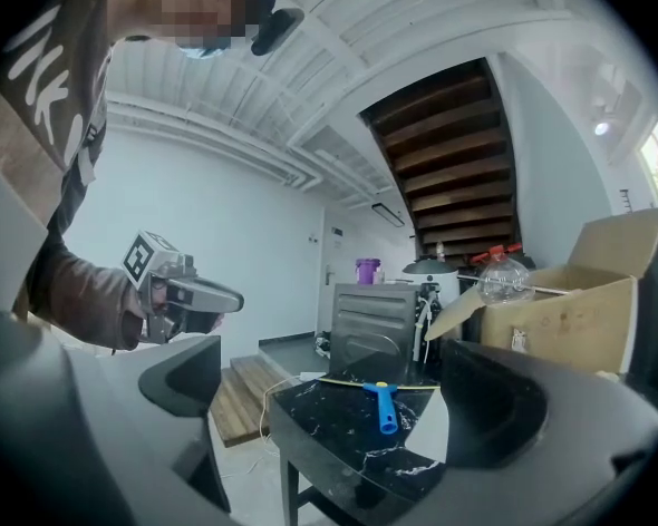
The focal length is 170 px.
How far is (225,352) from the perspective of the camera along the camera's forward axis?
1592 millimetres

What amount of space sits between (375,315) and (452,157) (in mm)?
1728

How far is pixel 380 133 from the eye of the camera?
1.477 m

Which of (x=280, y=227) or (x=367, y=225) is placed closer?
(x=280, y=227)

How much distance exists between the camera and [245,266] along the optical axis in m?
1.851

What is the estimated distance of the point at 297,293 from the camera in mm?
2359

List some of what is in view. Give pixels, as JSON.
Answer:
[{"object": "open cardboard box", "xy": [572, 309]}]

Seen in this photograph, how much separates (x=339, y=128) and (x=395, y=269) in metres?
4.128

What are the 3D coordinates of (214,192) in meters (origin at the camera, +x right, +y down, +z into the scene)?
(-1.288, -0.801, 1.586)

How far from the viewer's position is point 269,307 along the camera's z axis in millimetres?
2040

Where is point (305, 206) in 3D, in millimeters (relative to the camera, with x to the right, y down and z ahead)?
(-372, -883, 2534)

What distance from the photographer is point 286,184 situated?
2.260 meters

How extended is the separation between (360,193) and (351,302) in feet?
6.835

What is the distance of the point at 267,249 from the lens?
2.061m

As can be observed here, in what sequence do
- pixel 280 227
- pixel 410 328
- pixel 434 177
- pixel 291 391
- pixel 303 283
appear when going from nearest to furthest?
pixel 291 391 → pixel 410 328 → pixel 434 177 → pixel 280 227 → pixel 303 283

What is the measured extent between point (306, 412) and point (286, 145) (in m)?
2.522

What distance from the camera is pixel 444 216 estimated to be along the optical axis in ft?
6.080

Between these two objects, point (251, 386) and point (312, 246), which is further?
point (312, 246)
